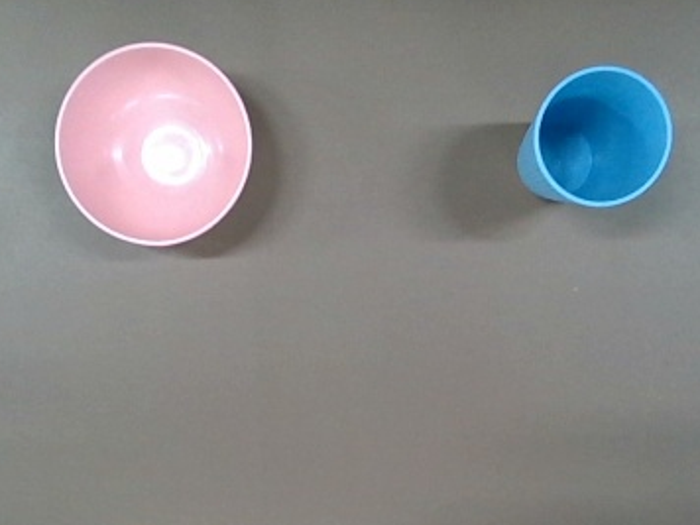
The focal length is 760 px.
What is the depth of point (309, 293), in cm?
57.8
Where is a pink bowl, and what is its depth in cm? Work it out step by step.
Location: (154, 138)
Endpoints: (153, 44), (153, 244)
Size in the image = 244 − 44 = 200 px
Actual size ≈ 13.6 cm
Depth = focal length × actual size / size in the image = 760 × 13.6 / 200 = 51.7 cm
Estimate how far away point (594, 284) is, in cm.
56.9
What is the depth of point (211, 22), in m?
0.560
